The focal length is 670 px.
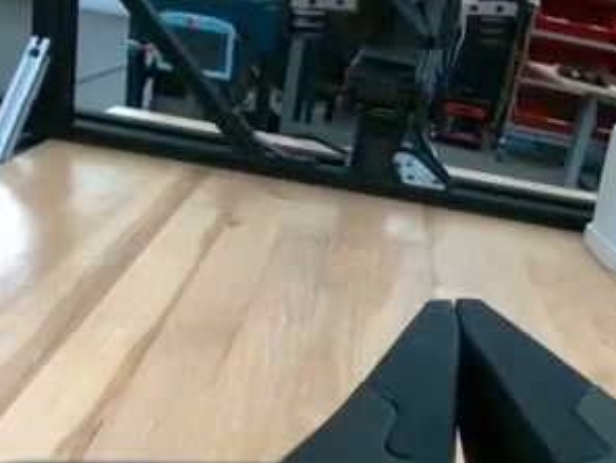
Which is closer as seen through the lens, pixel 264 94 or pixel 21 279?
pixel 21 279

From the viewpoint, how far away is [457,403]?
74mm

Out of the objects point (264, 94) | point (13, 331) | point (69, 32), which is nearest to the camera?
point (13, 331)

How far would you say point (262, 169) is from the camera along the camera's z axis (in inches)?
29.64

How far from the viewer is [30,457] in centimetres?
32.7

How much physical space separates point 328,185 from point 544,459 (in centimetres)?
69.3

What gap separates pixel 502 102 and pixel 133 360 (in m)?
3.972

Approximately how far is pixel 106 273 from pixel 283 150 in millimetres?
329

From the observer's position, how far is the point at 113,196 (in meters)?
0.635

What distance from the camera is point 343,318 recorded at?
1.586 ft

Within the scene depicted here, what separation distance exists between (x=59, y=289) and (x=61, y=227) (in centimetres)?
10.3

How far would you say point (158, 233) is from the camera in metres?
0.576

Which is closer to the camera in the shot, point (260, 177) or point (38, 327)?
point (38, 327)

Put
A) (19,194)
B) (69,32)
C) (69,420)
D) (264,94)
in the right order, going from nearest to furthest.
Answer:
(69,420), (19,194), (69,32), (264,94)

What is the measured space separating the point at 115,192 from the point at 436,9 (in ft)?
1.147

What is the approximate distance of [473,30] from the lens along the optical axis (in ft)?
1.653

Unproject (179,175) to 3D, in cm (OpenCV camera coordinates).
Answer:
(-13.1, -5.9, 71.5)

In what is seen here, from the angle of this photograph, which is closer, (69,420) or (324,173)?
(69,420)

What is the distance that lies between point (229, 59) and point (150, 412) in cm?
294.2

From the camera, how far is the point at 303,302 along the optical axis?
499mm

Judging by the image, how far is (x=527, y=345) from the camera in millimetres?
84

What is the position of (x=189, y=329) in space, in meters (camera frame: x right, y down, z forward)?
(-0.075, 0.063, 0.447)

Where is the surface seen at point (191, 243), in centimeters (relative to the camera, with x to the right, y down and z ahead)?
(-9.3, 1.0, 56.4)
